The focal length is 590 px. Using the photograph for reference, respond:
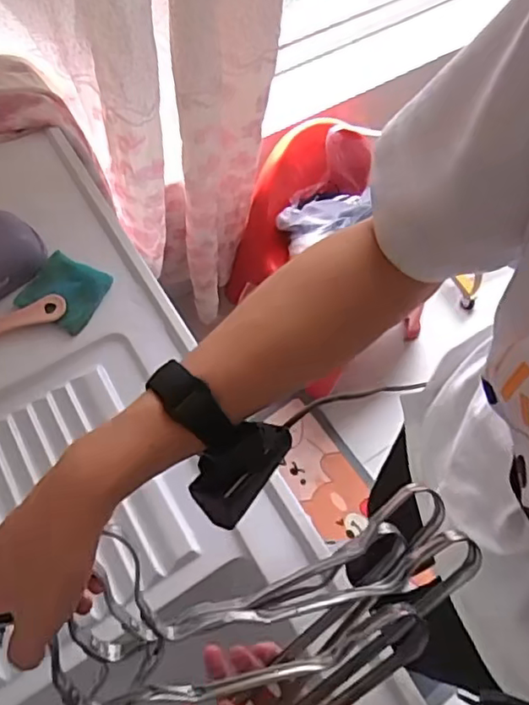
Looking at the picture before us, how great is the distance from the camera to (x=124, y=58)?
70.7cm

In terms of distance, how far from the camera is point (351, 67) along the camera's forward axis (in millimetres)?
1432

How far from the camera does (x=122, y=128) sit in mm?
818

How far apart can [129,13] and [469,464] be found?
0.61m

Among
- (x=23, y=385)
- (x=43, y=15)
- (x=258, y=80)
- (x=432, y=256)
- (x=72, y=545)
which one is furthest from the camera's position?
(x=258, y=80)

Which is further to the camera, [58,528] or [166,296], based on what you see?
[166,296]

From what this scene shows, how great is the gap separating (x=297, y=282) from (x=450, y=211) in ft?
0.33

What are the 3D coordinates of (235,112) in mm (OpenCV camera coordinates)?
(-50, -405, 944)

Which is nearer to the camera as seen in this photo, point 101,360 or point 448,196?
point 448,196

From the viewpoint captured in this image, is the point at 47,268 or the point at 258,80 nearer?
the point at 47,268

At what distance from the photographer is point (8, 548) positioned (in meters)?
0.33

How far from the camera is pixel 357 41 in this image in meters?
1.36

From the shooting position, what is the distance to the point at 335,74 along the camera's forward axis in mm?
1424

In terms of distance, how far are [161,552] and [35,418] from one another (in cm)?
18.2

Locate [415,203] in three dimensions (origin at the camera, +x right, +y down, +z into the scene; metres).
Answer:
(0.087, -0.088, 0.343)

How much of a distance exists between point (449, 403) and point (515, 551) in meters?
0.15

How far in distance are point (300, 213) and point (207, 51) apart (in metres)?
0.43

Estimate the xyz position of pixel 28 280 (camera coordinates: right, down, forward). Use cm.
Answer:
(-25.8, -8.0, 61.8)

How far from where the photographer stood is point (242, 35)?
31.58 inches

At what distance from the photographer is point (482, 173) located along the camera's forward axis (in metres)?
0.31

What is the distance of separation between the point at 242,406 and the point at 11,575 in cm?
15.8

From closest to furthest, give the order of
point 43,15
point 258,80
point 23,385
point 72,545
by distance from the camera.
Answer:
1. point 72,545
2. point 23,385
3. point 43,15
4. point 258,80

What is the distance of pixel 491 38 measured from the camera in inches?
11.64
